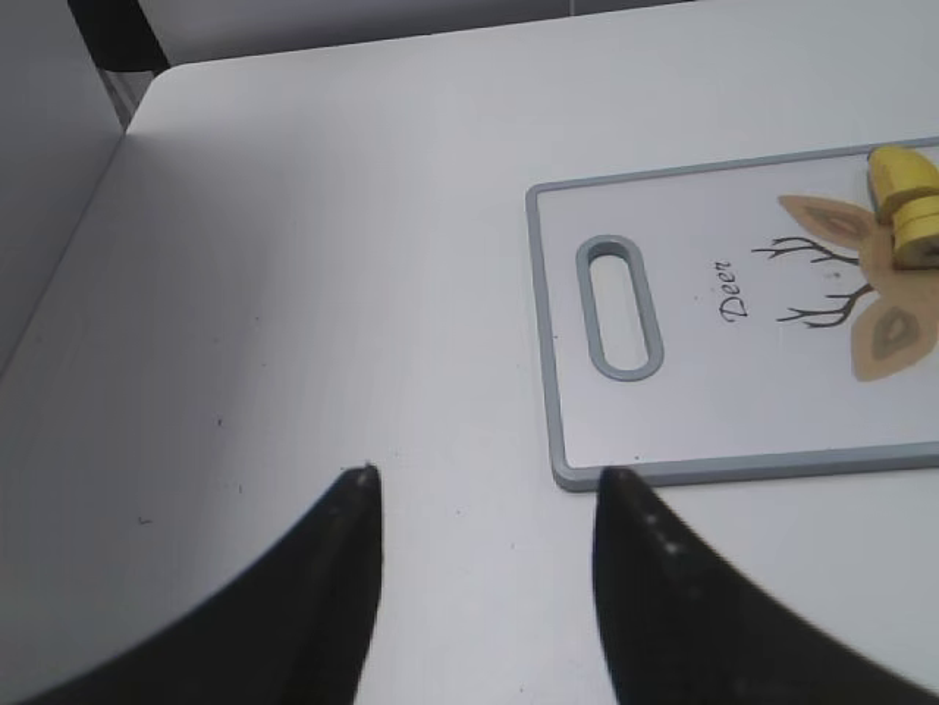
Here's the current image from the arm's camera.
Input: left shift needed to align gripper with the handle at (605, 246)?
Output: No
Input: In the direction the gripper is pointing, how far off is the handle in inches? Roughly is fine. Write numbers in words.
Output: Thirteen inches
